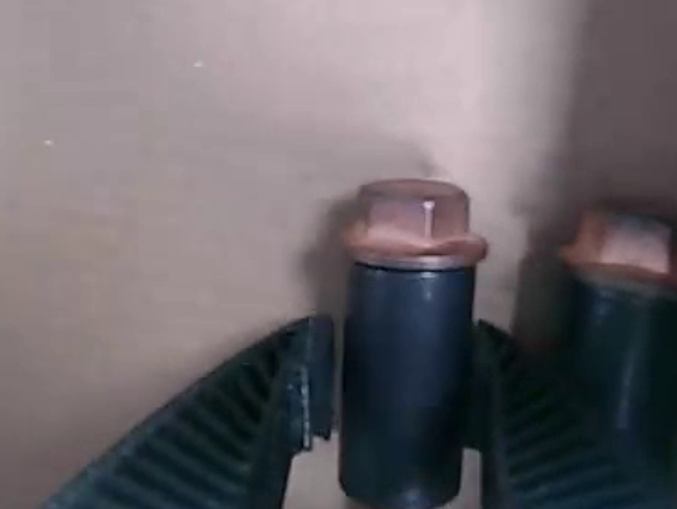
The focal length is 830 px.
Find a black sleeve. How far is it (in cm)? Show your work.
Pixel: (400, 424)
Edges: (342, 385), (470, 390)
Apparent size = √((470 - 342)² + (390 - 385)²) = 128 px
True size ≈ 1.9 cm
Depth = focal length × true size / apparent size = 830 × 1.9 / 128 = 12.3 cm
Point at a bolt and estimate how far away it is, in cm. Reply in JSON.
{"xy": [411, 223], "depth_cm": 11.4}
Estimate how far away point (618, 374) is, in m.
0.117
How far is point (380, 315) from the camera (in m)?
0.117
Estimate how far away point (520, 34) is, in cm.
12.3
